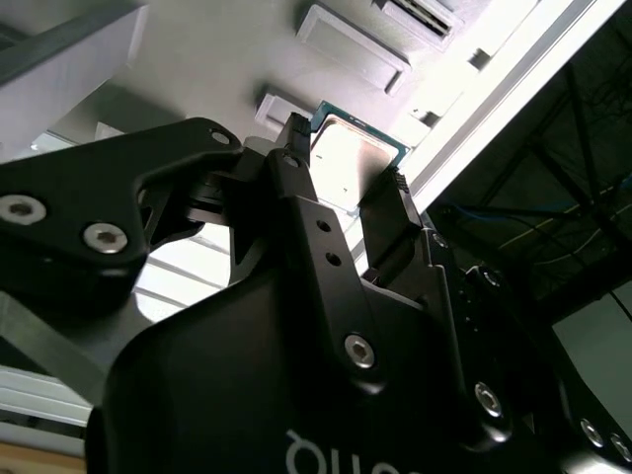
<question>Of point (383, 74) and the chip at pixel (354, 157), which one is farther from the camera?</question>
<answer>point (383, 74)</answer>
